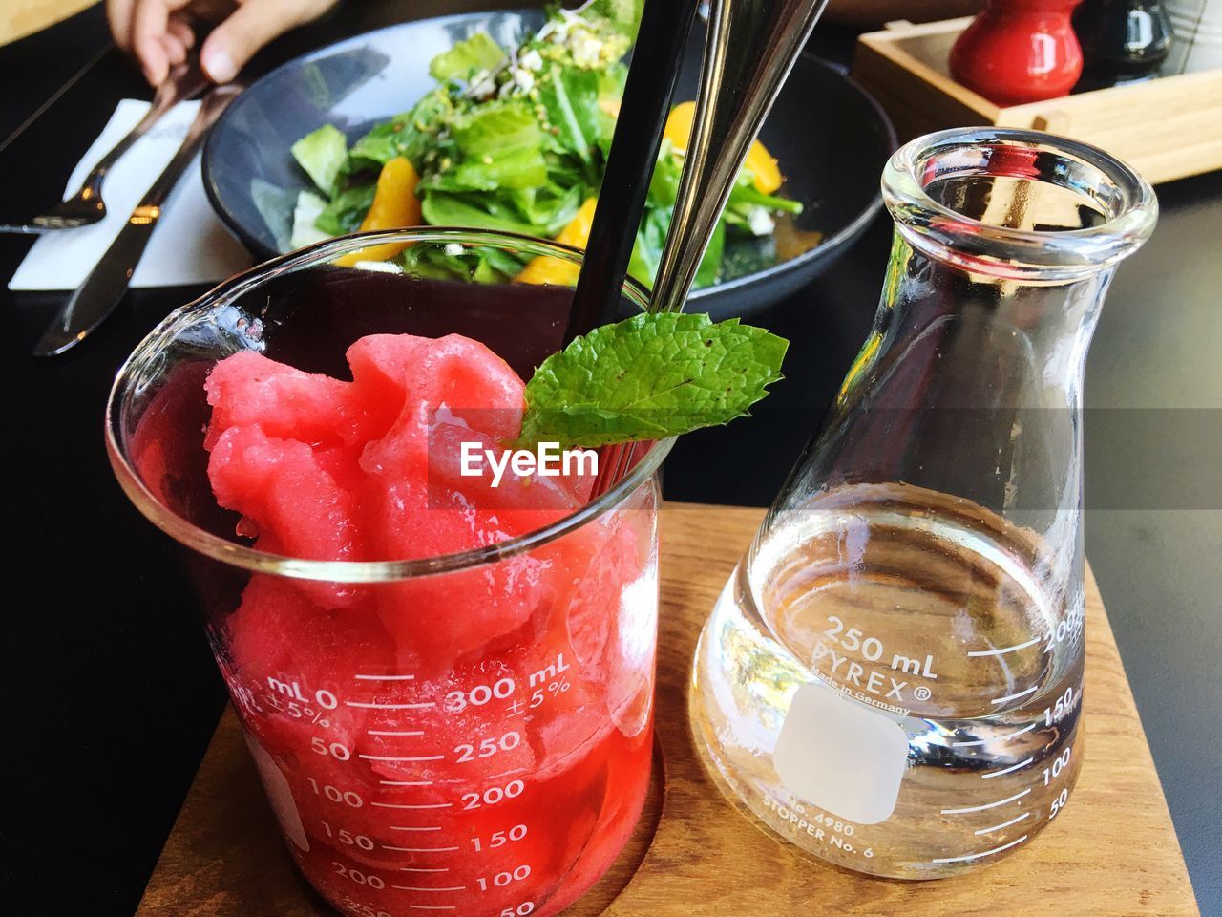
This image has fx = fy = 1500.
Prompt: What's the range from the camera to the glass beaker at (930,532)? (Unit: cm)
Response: Around 29.9 cm.

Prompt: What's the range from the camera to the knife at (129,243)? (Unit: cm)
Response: Around 46.4 cm.

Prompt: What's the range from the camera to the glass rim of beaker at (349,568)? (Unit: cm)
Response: Around 22.6 cm.

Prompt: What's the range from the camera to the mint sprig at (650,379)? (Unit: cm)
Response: Around 24.6 cm.

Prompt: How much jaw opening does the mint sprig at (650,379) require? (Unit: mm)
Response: Around 21 mm.

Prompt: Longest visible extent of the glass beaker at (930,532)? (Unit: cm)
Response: Around 14.3 cm.

